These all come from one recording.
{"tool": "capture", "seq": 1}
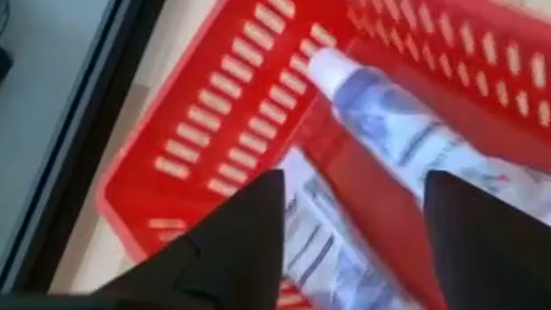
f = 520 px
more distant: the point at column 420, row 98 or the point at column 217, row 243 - the point at column 420, row 98
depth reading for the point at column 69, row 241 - 0.272 meters
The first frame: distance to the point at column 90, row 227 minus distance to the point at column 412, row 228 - 0.097 meters
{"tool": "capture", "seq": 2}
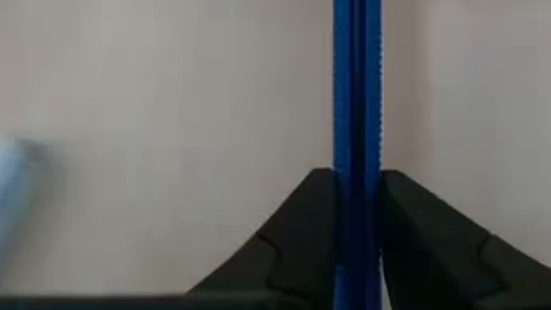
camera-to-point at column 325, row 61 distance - 0.137 meters
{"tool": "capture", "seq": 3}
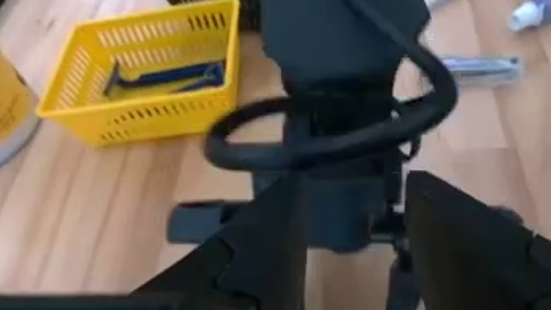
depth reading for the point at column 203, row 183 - 0.397 meters
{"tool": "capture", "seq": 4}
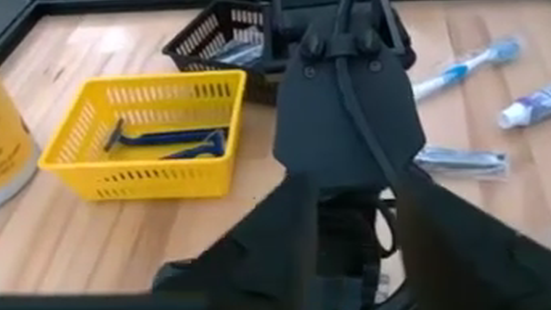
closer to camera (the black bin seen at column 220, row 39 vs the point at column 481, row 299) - the point at column 481, row 299
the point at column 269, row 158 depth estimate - 0.467 meters
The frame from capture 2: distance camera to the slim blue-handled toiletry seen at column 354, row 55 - 0.100 meters
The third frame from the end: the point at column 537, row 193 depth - 0.128 meters
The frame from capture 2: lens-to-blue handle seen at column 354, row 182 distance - 0.100 meters
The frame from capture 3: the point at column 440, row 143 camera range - 0.370 meters
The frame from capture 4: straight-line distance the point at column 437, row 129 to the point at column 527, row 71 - 0.130 meters
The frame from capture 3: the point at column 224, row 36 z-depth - 0.462 meters
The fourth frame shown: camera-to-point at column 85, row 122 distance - 0.475 meters
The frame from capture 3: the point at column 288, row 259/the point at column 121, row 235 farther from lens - the point at column 121, row 235
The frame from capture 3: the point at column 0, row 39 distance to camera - 0.579 meters
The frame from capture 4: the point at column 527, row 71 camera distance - 0.503 meters
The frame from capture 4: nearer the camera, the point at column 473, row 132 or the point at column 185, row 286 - the point at column 185, row 286
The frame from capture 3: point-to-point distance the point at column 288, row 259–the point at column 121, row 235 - 0.323 meters
